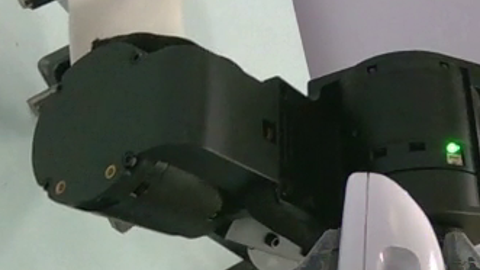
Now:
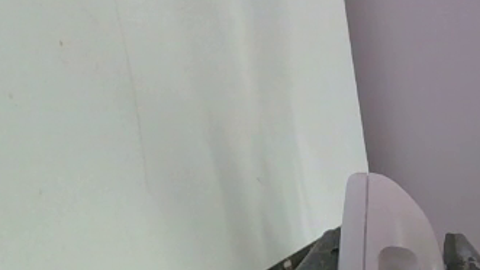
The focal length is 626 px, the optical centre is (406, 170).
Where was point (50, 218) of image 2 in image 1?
[17, 209]
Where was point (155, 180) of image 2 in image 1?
hidden
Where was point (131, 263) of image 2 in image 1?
[100, 254]
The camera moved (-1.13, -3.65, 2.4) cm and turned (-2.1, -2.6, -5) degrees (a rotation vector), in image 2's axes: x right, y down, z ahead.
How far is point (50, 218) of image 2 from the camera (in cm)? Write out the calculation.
Same point in image 1: (17, 209)
Lens distortion: small
Corrected for the turn = (17, 209) rotated by (2.1, 2.6, 5) degrees = (55, 153)
Shift in y = 153 - 218 = -65 px
Pixels from centre = 153 - 170 = -17 px
Depth = (focal length * move down - pixels from centre * move ahead) / shift = (626 * (-3.65) - (-17) * 2.4) / (-65) = (-2284.9 - (-40.8)) / (-65) = -2244.1 / (-65) = 34.5 cm
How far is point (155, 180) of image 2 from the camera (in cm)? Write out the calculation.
Same point in image 1: hidden, so can't triangulate
Depth by eye ≈ 43.2 cm
